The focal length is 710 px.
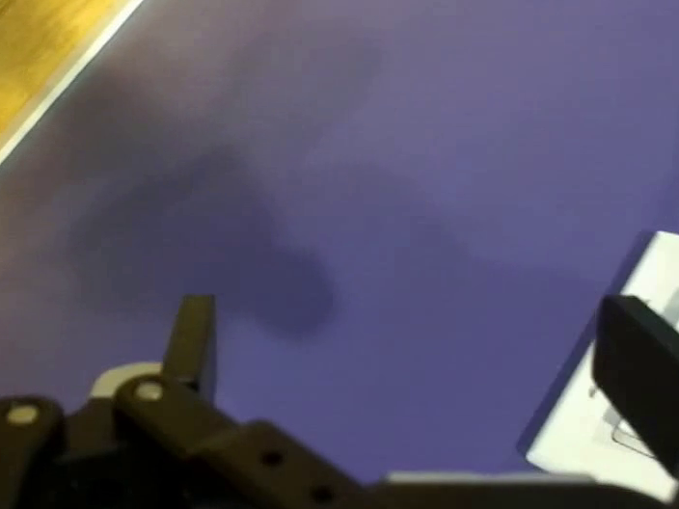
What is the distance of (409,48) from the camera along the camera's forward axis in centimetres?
59.5

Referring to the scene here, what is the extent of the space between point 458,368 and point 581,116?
0.173 m

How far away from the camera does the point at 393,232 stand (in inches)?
18.33

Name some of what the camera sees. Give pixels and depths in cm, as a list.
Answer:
- plate (580, 431): 31.7 cm

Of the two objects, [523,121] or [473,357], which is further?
[523,121]

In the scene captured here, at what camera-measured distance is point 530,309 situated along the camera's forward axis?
37.1 centimetres

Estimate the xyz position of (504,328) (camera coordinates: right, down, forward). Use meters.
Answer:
(0.084, 0.038, 0.373)

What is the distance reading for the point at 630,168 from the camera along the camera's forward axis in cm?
38.8

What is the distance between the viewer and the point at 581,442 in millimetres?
314

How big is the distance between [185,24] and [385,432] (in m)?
0.801

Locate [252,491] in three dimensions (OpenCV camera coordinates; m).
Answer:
(-0.011, 0.029, 0.085)

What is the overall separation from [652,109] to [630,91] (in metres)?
0.023

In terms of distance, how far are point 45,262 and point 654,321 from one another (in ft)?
2.450

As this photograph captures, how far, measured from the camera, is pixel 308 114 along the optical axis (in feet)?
2.064

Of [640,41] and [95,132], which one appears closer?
[640,41]

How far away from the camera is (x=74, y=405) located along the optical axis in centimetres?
56.1

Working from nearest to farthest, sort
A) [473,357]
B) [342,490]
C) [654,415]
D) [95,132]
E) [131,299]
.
[342,490], [654,415], [473,357], [131,299], [95,132]

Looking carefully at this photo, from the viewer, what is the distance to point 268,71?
737 millimetres
